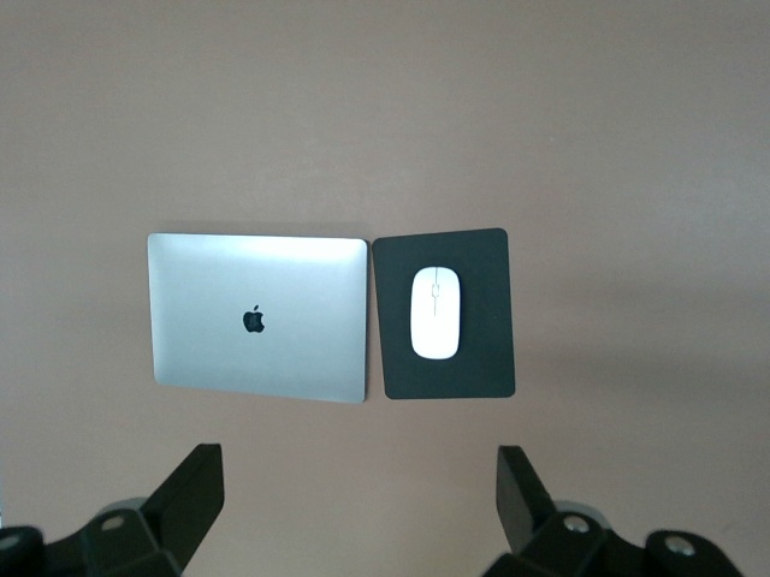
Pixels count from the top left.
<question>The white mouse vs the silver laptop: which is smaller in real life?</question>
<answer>The white mouse</answer>
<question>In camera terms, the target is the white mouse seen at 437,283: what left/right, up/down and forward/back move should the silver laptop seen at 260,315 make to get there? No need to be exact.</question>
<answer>23cm to the right, then 4cm up, then 6cm back</answer>
